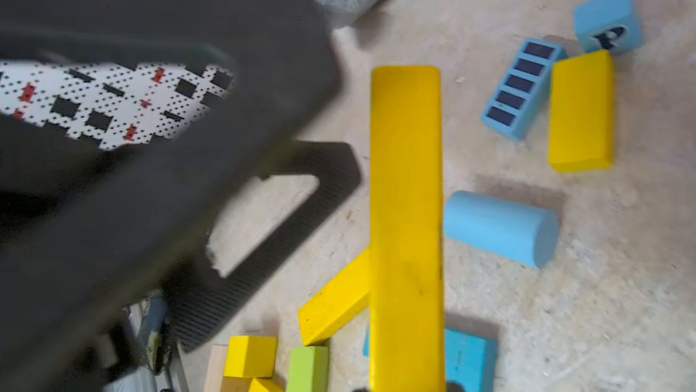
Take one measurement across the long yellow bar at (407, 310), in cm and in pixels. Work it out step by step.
Actual span ≈ 1.4 cm
Edge pixels: (369, 311), (443, 310)
Span in the image = √((443 − 369)² + (311 − 310)²) = 74 px
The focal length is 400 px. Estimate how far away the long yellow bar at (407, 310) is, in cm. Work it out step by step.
Distance = focal length × actual span / span in the image = 400 × 1.4 / 74 = 7.6 cm
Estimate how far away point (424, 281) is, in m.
0.079
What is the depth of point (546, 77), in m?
0.241
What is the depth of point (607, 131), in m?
0.207
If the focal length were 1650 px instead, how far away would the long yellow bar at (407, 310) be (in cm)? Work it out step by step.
Distance = focal length × actual span / span in the image = 1650 × 1.4 / 74 = 31.2 cm
